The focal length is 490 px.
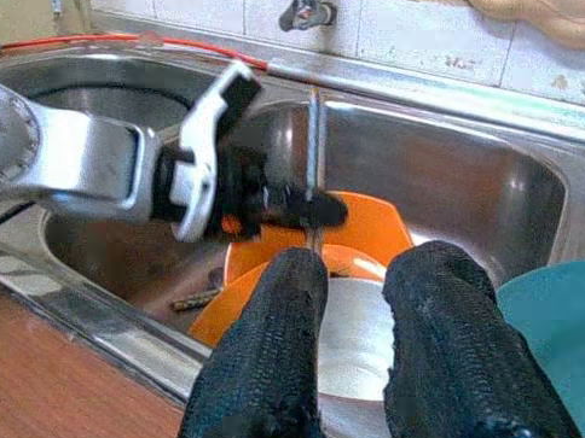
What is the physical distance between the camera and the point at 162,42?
796 mm

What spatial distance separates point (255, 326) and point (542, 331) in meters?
0.20

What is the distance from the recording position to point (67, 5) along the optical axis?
0.89 meters

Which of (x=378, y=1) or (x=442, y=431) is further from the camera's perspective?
(x=378, y=1)

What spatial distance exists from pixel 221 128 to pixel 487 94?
36.7 cm

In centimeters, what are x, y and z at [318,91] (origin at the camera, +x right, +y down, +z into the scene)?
(3.3, -16.3, 62.2)

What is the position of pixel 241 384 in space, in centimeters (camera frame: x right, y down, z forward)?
(-0.7, 2.1, 6.3)

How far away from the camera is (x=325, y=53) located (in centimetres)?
67.6

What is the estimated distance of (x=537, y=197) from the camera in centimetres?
43.4

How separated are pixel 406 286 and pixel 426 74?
57.0 cm

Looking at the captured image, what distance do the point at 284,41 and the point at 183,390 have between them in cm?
58.7

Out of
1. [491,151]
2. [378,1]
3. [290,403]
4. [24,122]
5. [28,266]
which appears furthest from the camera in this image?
[378,1]

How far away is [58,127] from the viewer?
257mm

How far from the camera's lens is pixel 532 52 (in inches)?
20.56

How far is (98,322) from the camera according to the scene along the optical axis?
0.27 meters

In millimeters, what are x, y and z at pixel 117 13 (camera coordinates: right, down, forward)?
(-308, -363, 878)

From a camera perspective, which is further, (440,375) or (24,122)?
(24,122)

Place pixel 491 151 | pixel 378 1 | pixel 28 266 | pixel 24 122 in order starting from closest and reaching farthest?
pixel 24 122 → pixel 28 266 → pixel 491 151 → pixel 378 1

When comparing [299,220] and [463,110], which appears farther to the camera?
[463,110]

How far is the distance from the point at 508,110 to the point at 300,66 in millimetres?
284

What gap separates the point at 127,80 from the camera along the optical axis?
0.71 m

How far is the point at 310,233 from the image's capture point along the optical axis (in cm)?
33.5

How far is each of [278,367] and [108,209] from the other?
0.23m
